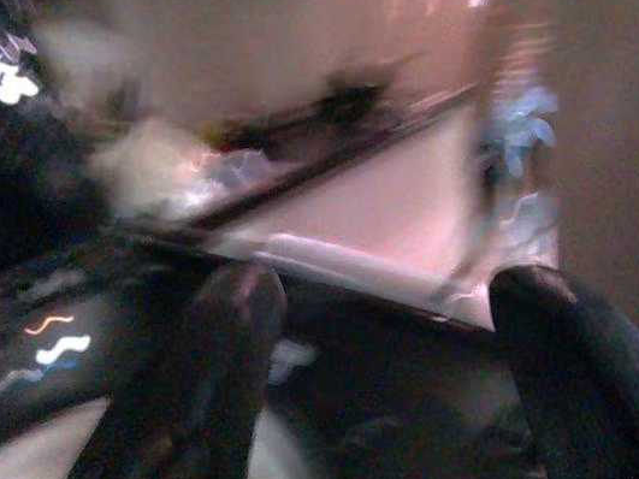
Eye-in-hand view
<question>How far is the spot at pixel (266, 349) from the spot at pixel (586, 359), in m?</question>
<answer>0.05m</answer>
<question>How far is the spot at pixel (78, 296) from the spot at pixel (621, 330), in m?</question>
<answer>0.45m</answer>
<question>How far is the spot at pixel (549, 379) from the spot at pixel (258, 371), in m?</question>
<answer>0.05m</answer>
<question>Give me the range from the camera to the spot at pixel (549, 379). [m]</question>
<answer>0.08m</answer>
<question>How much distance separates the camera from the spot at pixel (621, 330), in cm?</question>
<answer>7cm</answer>
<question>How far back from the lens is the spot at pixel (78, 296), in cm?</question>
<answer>44cm</answer>
